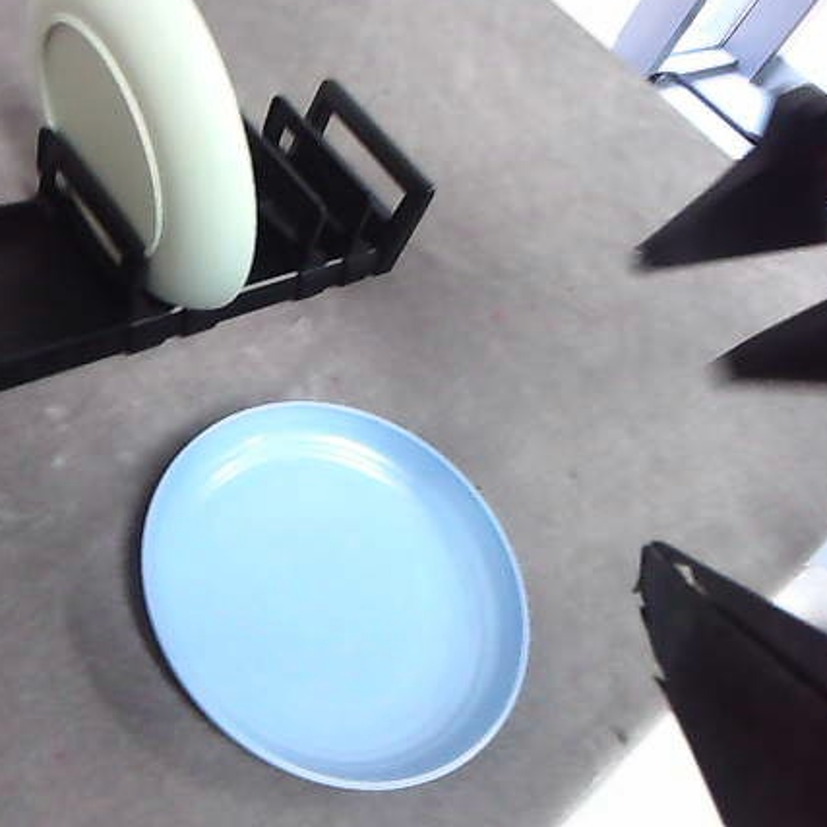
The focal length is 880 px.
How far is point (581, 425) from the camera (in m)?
0.601
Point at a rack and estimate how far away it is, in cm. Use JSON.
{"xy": [66, 293], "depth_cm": 50.9}
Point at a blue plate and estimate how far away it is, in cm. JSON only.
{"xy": [336, 587], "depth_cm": 45.2}
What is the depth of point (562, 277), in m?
0.703
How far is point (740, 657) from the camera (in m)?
0.096
